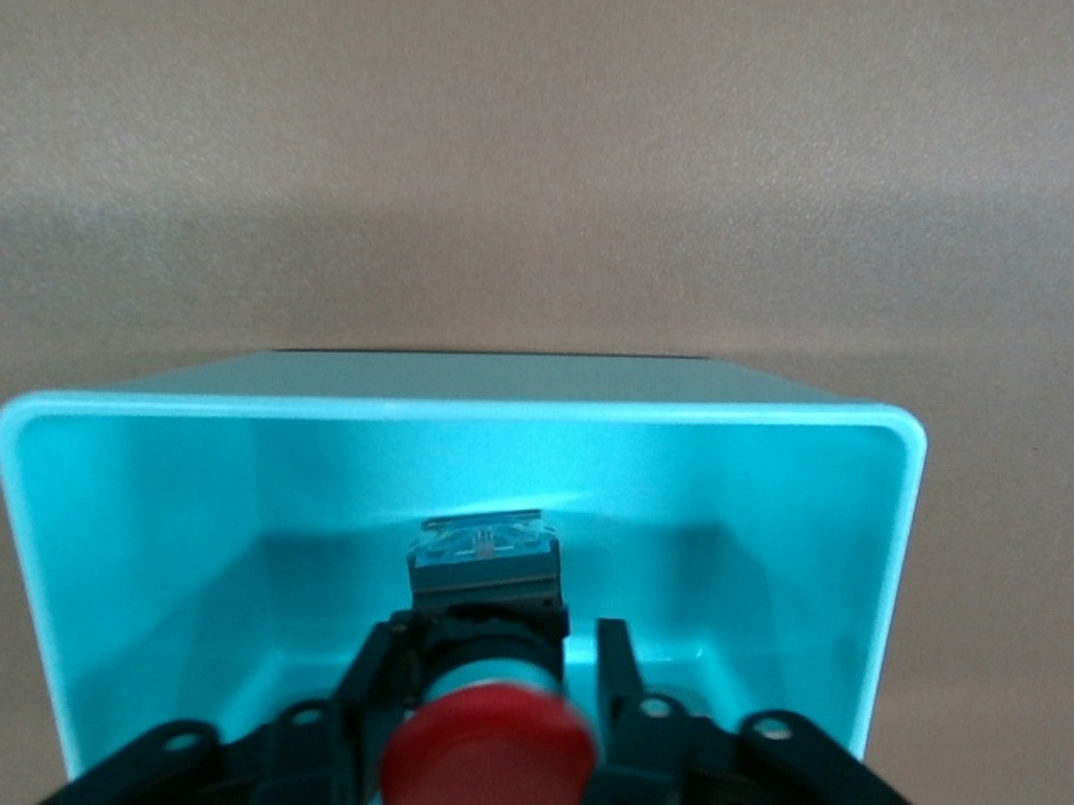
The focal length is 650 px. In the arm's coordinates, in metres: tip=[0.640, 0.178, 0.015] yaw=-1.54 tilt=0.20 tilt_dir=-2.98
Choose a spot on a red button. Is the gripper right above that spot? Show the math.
Red button: pixel (489, 757)
Going straight down, the gripper lands at: (503, 602)
Gap right in the image ≈ 0.001 m
Gap up in the image ≈ 0.028 m, ignoring height (the point only appears below the landing spot because of the viewpoint)
Image right, in the arm's axes = (cos(yaw), sin(yaw)) = (cos(-1.54), sin(-1.54)) = (0.031, -1.000)
Image up, in the arm's axes = (-sin(yaw), cos(yaw)) = (1.000, 0.031)
Move = gap right × image right + gap up × image up = 0.001 × (0.031, -1.000) + 0.028 × (1.000, 0.031) = (0.028, 0.000) m
New position = tip + move = (0.640, 0.178) + (0.028, 0.000) = (0.668, 0.178) m
Length of the move = √(0.028² + 0.000²) = 0.028 m
Lined up (within 0.02 m)? 0.028 ≥ 0.02, so no
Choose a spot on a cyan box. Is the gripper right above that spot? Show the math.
Cyan box: pixel (455, 408)
Going straight down, the gripper lands at: (503, 602)
Gap right in the image ≈ -0.003 m
Gap up in the image ≈ 0.079 m
Image right, in the arm's axes = (cos(yaw), sin(yaw)) = (cos(-1.54), sin(-1.54)) = (0.031, -1.000)
Image up, in the arm's axes = (-sin(yaw), cos(yaw)) = (1.000, 0.031)
Move = gap right × image right + gap up × image up = -0.003 × (0.031, -1.000) + 0.079 × (1.000, 0.031) = (0.079, 0.005) m
New position = tip + move = (0.640, 0.178) + (0.079, 0.005) = (0.719, 0.183) m
Length of the move = √(0.079² + 0.005²) = 0.079 m
Lined up (within 0.02 m)? 0.079 ≥ 0.02, so no
